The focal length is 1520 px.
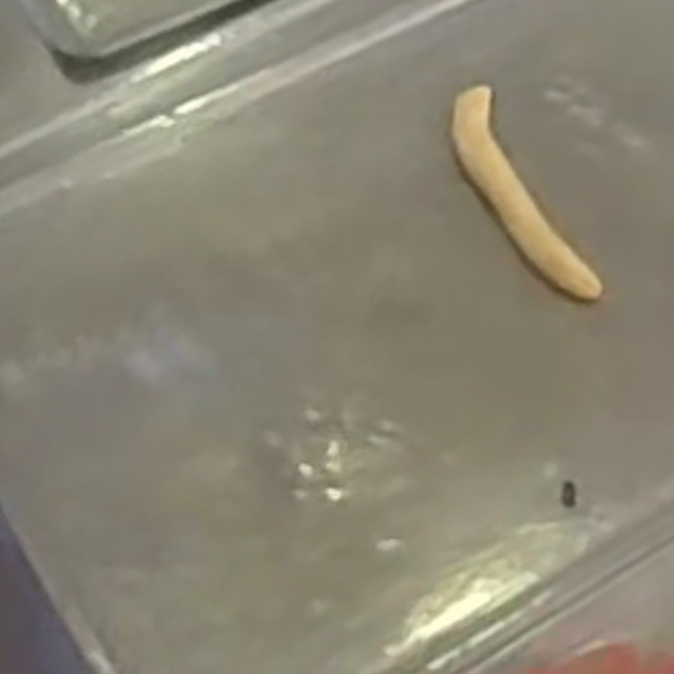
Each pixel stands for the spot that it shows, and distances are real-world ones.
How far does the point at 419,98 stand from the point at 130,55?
162mm

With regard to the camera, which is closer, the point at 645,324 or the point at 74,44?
the point at 645,324

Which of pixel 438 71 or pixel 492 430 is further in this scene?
pixel 438 71

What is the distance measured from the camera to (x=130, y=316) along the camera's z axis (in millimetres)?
738

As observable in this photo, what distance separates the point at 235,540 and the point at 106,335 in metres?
0.124

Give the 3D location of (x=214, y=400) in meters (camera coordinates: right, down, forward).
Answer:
(-0.057, 0.030, 0.717)

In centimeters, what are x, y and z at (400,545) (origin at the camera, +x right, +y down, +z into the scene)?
(2.7, 9.1, 66.1)

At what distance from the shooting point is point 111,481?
0.692m

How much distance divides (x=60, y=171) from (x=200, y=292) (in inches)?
4.20

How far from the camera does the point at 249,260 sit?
0.756m

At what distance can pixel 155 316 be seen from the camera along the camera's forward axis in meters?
0.740

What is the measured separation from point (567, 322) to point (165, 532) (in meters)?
0.213

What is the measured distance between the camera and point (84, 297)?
2.437ft

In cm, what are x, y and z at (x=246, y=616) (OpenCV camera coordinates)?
(-3.9, 11.9, 64.9)

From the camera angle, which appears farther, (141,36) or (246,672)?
(141,36)

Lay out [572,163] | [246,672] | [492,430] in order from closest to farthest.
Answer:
[246,672], [492,430], [572,163]

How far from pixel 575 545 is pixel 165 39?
0.373 metres

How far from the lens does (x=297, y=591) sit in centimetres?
65.2

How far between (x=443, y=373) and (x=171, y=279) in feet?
0.459

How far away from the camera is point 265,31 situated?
0.833 meters

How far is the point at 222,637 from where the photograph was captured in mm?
644

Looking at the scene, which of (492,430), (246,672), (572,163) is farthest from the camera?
(572,163)

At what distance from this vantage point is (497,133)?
78.2 cm
